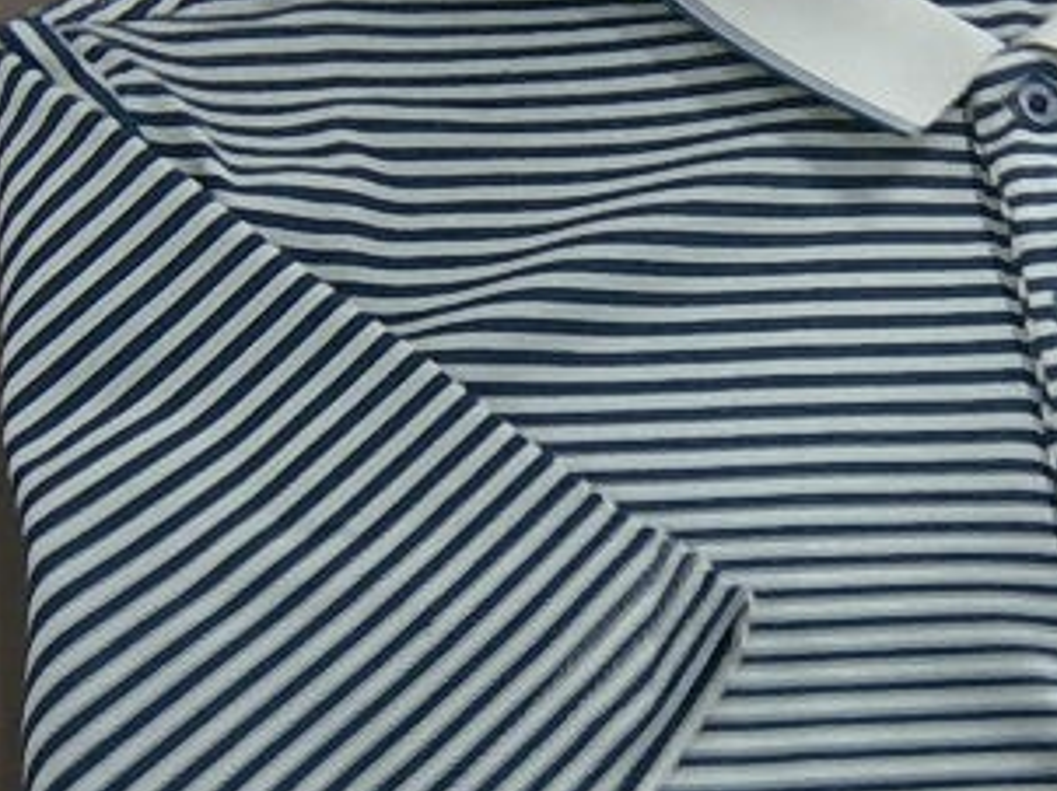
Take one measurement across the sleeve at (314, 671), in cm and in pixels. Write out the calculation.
Physical span ≈ 12.5 cm
Endpoints: (30, 656), (715, 694)
Span in the image = sqrt((715 - 30)^2 + (694 - 656)^2) = 686 px
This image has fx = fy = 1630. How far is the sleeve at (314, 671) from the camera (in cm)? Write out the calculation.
Depth = focal length * physical span / span in the image = 1630 * 12.5 / 686 = 29.7 cm
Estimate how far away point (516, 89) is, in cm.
35.3
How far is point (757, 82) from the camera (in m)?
0.361
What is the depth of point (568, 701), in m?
0.301
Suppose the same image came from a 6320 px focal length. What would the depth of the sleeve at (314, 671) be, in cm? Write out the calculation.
Depth = focal length * physical span / span in the image = 6320 * 12.5 / 686 = 115.2 cm
